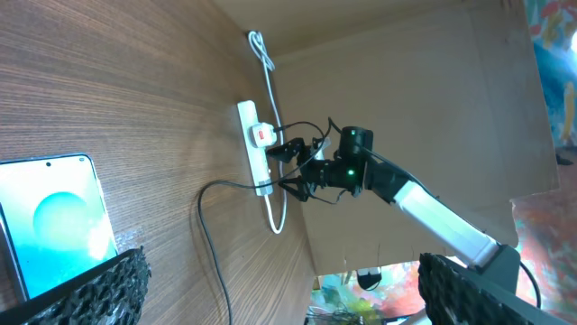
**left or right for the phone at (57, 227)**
Left, no doubt.

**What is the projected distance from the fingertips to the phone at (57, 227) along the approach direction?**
0.092 metres more.

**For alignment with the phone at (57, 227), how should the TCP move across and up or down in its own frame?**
Go 0.162 metres left and 0.058 metres down.

